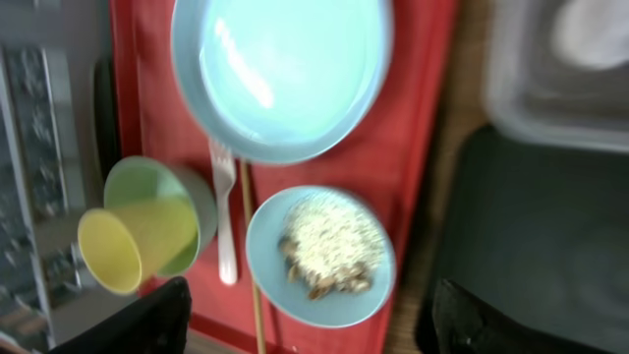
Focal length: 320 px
**Question:** Is the gripper going to be short of the light-green bowl at pixel (142, 180) even after moving 0.31 m in the direction it points? Reply YES or NO.
**Answer:** NO

**Question:** To get my fingers lined up with the light-green bowl at pixel (142, 180), which way and how far do I move sideways? Use meters. No need to be exact.
**Answer:** 0.17 m left, roughly.

